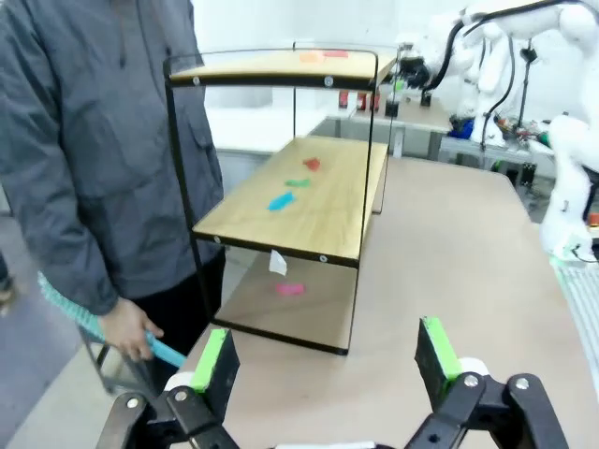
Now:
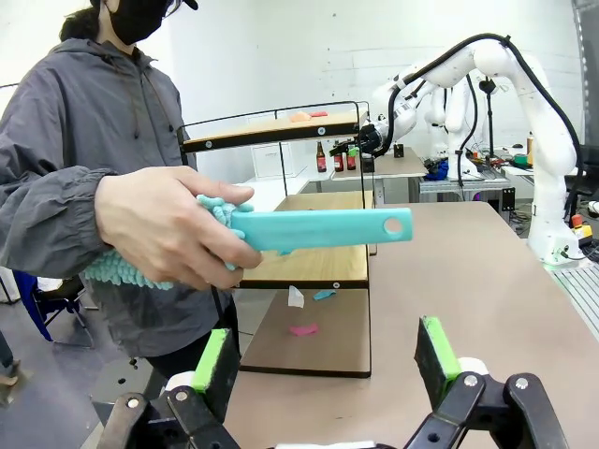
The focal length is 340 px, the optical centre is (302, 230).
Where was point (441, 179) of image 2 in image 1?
[464, 138]
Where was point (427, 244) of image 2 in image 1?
[436, 211]
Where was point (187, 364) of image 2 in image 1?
[167, 304]
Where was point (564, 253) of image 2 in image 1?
[575, 251]
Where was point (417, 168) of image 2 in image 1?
[442, 122]
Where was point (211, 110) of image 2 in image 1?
[236, 33]
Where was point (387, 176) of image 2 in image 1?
[410, 124]
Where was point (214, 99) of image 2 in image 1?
[241, 22]
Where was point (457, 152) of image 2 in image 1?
[485, 115]
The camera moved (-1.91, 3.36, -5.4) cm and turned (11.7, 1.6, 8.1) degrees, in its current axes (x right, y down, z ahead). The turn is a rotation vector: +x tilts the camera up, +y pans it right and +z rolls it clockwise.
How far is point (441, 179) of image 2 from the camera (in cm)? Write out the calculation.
Same point in image 1: (464, 138)
Lens distortion: too large to triangulate
Estimated depth ≈ 208.0 cm
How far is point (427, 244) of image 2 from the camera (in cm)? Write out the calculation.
Same point in image 1: (436, 211)
Lens distortion: too large to triangulate
Estimated depth ≈ 81.8 cm
